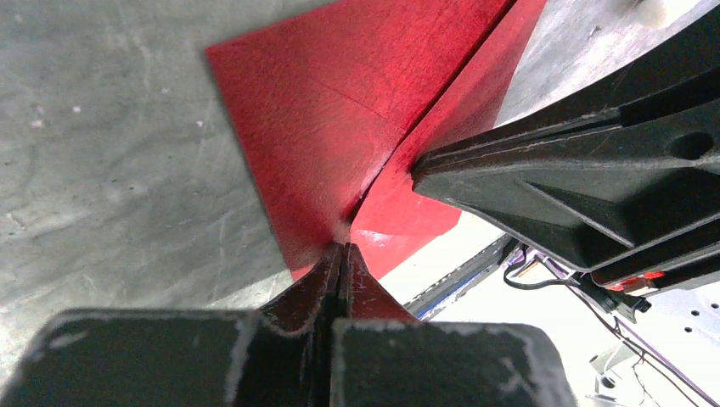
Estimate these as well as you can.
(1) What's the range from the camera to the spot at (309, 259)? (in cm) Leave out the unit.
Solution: 14.2
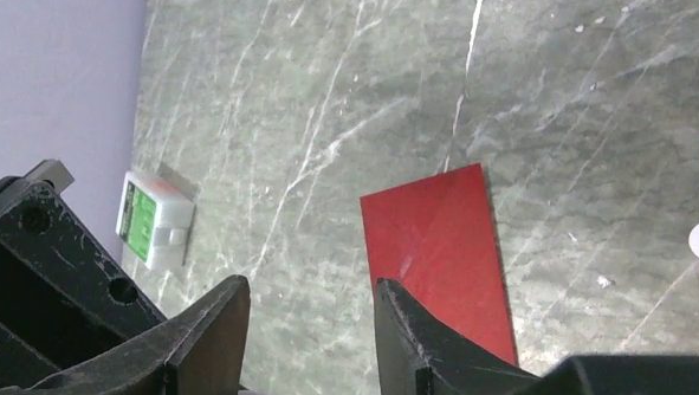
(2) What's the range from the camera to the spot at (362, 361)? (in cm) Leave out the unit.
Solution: 41.1
